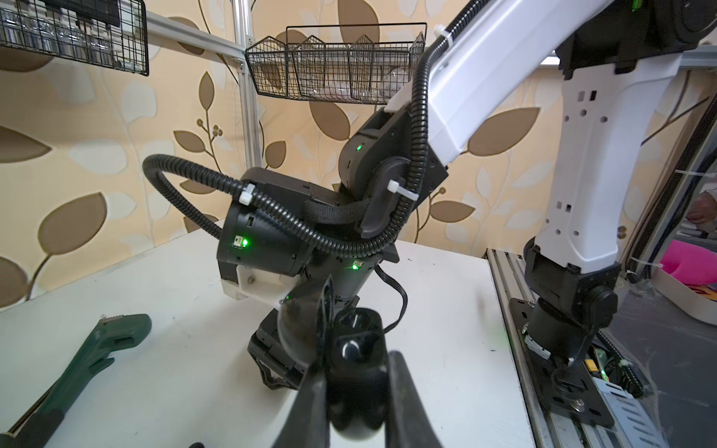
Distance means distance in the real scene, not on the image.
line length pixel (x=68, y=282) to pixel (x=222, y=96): 19.8 in
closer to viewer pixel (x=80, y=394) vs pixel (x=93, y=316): Pixel (x=80, y=394)
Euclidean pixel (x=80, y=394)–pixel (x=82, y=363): 1.2 in
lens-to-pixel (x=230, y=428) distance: 9.9 in
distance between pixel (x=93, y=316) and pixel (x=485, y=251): 31.0 in
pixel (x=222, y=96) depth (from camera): 26.7 in
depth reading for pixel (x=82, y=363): 11.0 in
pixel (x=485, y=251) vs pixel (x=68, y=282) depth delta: 8.7 in
